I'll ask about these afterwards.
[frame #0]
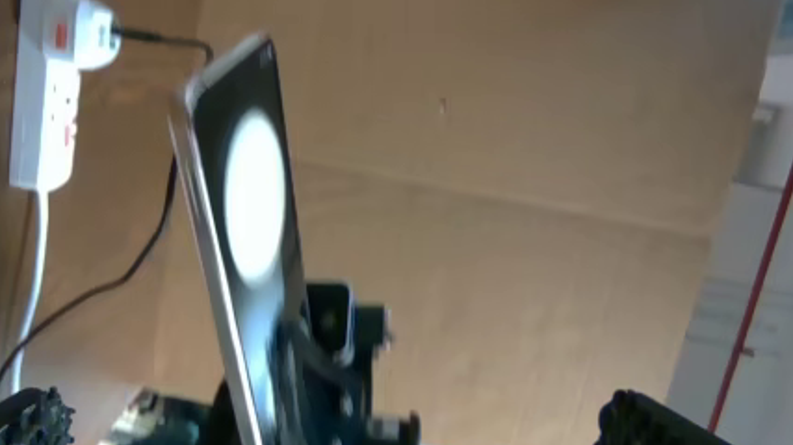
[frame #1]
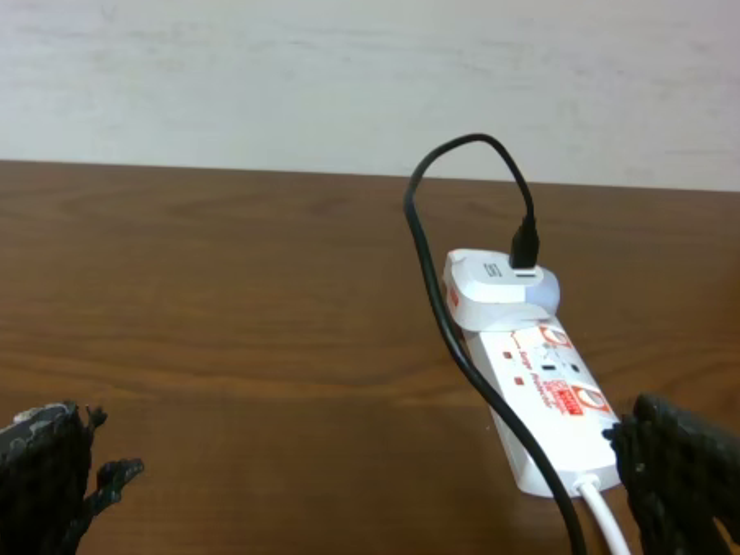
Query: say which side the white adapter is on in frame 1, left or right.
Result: right
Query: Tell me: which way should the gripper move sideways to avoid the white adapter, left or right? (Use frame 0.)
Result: right
